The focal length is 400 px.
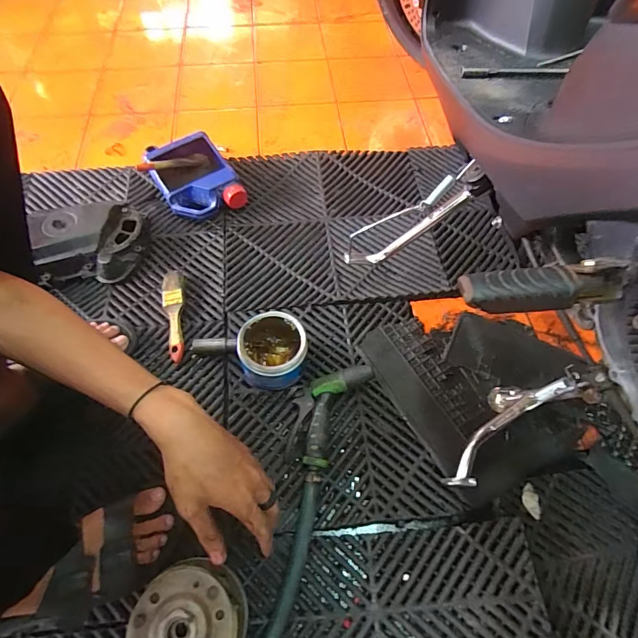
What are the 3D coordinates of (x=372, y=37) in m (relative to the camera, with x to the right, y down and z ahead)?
(0.150, -0.781, 1.105)

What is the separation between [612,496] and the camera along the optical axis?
1.817 ft

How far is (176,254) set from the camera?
75.0 centimetres

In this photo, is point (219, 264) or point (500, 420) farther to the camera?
point (219, 264)

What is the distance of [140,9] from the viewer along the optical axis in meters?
1.42

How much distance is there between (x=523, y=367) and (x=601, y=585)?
0.29 meters

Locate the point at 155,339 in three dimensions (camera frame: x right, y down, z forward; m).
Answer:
(-0.274, 0.034, 0.667)

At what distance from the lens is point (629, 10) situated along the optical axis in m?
0.30

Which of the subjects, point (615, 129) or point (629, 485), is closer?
point (615, 129)

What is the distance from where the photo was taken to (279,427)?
0.60 metres

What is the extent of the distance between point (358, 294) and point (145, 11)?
4.728ft

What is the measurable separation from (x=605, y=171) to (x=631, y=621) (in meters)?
0.55

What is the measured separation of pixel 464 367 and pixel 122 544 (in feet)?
1.76

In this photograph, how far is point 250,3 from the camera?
1206 mm

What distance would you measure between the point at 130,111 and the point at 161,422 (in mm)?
891

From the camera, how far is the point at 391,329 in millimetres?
679

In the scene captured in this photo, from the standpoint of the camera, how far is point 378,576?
1.658 feet

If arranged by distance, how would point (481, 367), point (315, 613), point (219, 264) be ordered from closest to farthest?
1. point (315, 613)
2. point (481, 367)
3. point (219, 264)

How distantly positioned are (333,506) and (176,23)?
1.64 metres

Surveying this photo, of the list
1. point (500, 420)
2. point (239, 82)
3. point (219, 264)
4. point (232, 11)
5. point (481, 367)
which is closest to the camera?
point (500, 420)

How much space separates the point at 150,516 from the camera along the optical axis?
0.51 meters

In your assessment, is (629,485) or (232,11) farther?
(232,11)

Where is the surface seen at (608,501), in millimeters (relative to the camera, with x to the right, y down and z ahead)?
(401, 252, 552)
